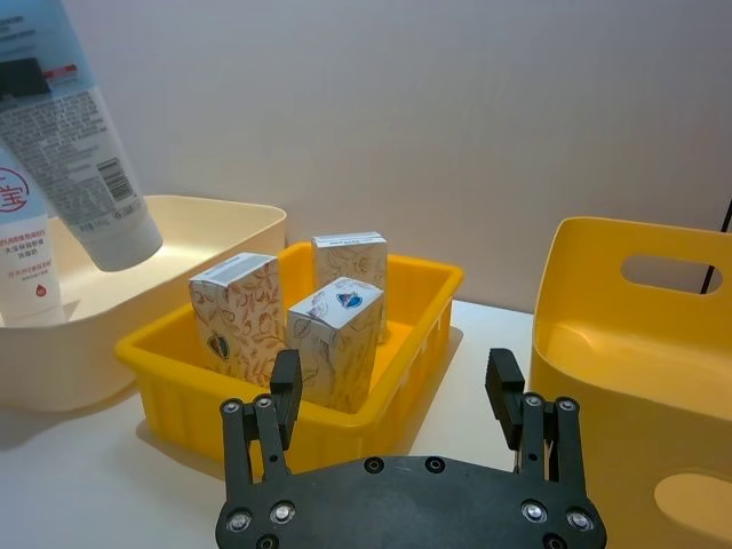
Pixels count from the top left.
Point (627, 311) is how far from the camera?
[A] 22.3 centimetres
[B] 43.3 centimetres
[B]
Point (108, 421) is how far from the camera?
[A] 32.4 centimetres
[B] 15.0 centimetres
[A]
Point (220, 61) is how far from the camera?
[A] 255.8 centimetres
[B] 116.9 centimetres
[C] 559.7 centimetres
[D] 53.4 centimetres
[D]
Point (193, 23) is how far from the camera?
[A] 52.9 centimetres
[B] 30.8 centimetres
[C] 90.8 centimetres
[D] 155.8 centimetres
[A]
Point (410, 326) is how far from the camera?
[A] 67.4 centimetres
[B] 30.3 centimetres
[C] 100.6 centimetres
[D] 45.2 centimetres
[D]
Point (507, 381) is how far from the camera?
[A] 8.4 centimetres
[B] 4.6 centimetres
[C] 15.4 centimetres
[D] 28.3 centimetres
[C]
